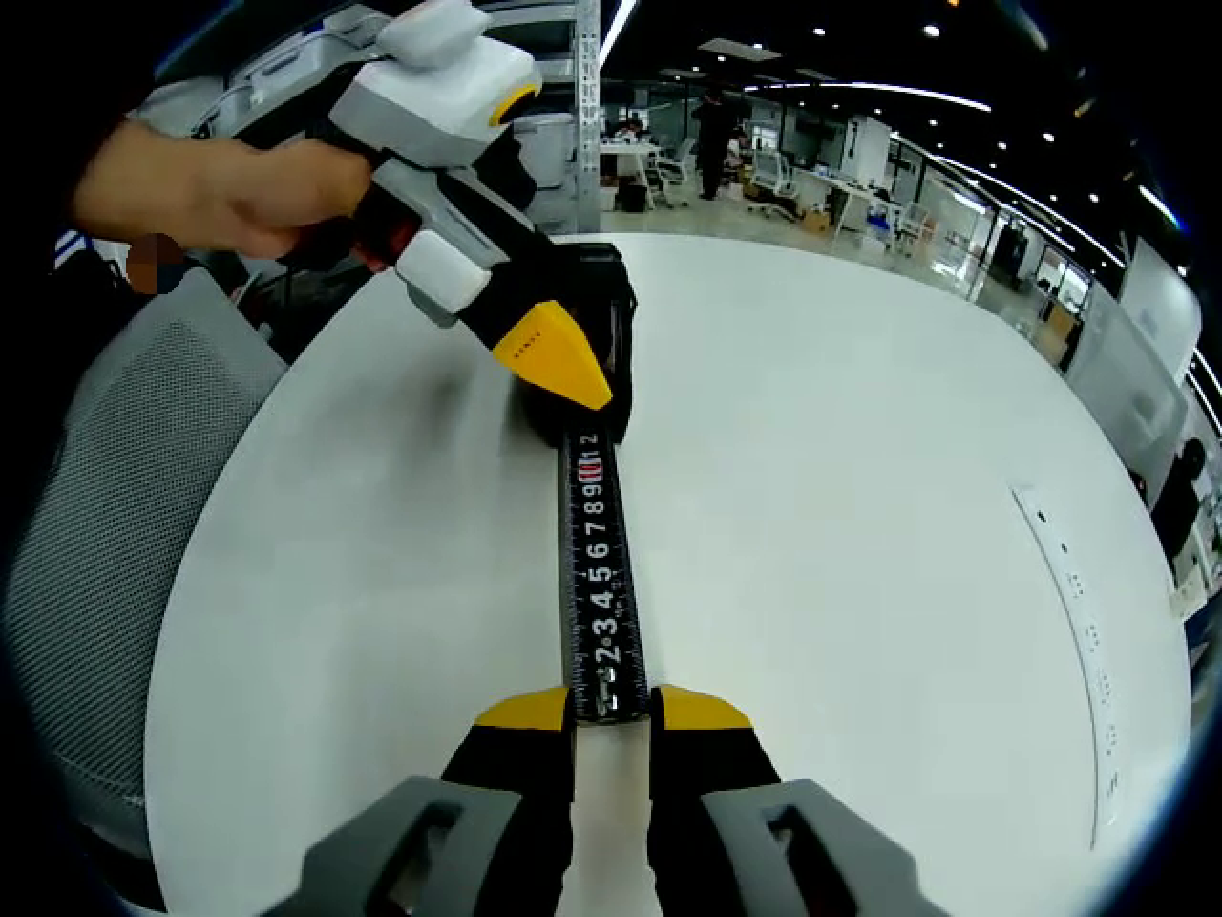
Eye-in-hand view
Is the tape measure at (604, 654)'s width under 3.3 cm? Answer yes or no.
yes
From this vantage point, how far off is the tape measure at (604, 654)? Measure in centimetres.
I'd estimate 11.3 cm.
